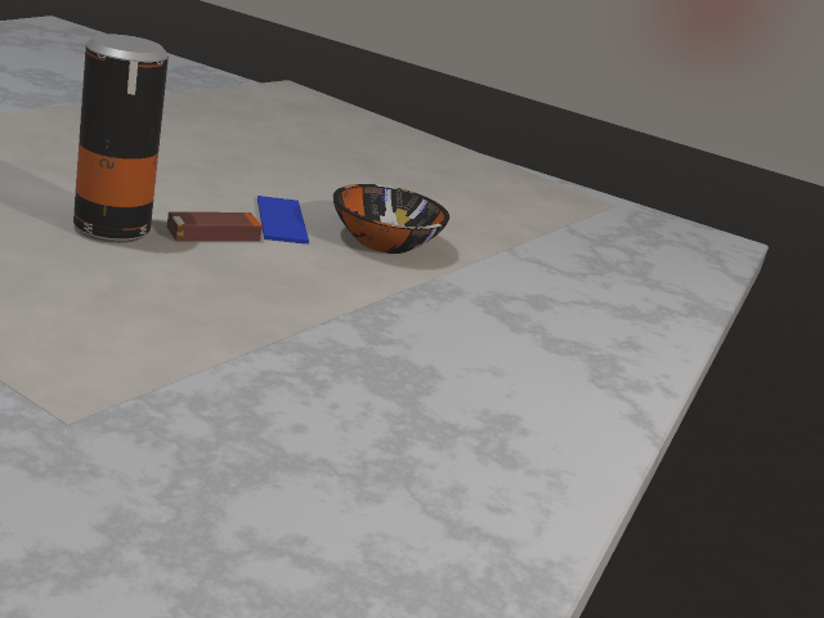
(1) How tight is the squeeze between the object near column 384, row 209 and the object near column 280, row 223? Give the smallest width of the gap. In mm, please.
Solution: 27 mm
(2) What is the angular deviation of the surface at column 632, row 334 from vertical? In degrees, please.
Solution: 90 deg
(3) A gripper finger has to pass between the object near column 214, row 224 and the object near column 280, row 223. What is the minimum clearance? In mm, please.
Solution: 5 mm
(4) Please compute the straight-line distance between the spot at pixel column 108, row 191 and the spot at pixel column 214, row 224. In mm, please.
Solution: 82 mm
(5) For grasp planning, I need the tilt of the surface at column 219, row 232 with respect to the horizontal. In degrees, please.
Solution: 89 deg
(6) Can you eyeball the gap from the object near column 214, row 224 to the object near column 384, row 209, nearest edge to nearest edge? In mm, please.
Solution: 60 mm
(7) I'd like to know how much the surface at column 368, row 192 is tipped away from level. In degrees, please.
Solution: 63 deg
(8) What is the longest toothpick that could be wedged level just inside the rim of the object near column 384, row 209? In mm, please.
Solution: 84 mm
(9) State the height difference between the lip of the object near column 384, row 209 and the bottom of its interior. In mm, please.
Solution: 24 mm
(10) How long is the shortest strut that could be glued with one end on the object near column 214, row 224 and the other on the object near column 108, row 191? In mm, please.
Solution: 14 mm
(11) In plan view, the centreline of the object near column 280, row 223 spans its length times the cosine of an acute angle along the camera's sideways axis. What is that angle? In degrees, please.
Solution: 79 deg
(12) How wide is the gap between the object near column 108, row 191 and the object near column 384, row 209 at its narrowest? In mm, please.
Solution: 136 mm
